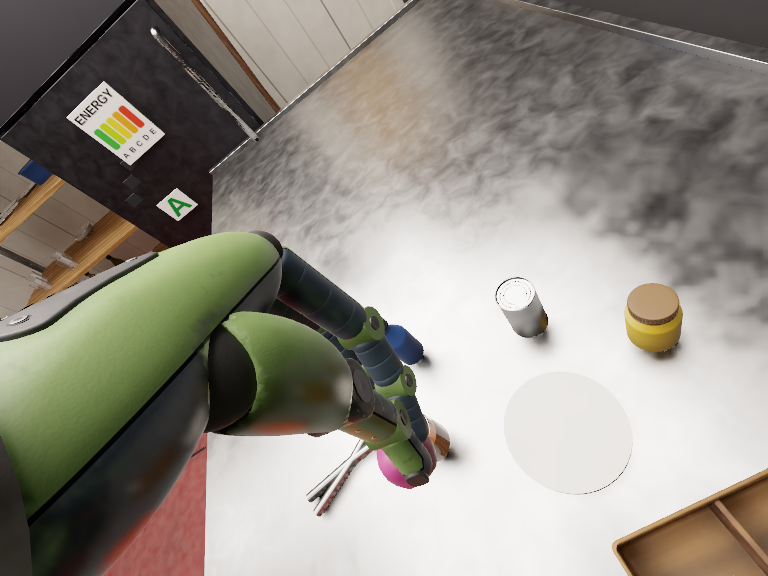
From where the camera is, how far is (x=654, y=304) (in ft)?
1.470

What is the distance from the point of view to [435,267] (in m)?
0.775

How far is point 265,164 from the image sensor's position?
1517mm

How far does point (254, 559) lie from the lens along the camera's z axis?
2.129 feet

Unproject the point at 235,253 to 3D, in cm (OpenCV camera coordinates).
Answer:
(-3.9, -0.9, 9.9)

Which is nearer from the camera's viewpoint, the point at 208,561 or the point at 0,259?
the point at 208,561

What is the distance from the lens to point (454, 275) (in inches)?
29.11

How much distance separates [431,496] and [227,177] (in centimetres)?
156.1

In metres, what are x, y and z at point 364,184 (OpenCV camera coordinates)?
(-0.055, -0.293, 1.070)

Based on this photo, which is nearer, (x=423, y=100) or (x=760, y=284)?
(x=760, y=284)

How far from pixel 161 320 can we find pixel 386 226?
0.873m

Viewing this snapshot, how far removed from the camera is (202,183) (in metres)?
1.835

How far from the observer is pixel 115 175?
1.696 m

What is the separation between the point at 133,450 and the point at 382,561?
0.615 m

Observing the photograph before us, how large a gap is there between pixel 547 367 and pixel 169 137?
1796mm

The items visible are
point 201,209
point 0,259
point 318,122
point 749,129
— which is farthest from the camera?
point 0,259

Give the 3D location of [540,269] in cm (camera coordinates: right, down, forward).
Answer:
(27.0, -3.2, 65.0)

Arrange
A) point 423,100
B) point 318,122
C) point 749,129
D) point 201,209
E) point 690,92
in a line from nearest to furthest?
point 749,129 < point 690,92 < point 423,100 < point 318,122 < point 201,209

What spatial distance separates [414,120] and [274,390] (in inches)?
45.34

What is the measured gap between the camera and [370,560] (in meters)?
0.552

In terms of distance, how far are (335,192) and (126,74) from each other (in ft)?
3.522

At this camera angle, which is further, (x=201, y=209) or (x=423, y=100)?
(x=201, y=209)

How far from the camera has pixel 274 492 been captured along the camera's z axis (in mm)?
698
